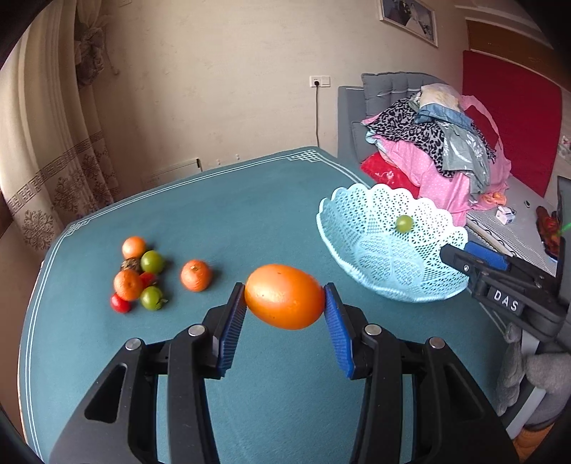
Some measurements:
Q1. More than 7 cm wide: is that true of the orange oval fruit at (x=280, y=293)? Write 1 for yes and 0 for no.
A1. 0

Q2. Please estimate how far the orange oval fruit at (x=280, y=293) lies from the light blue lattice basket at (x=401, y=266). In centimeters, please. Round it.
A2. 22 cm.

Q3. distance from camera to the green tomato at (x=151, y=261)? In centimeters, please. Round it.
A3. 26 cm.

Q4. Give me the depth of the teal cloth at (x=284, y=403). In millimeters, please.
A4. 157 mm.

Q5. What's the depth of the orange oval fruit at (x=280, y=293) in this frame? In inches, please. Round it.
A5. 4 in.

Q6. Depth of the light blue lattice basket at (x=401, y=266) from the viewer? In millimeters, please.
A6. 255 mm.

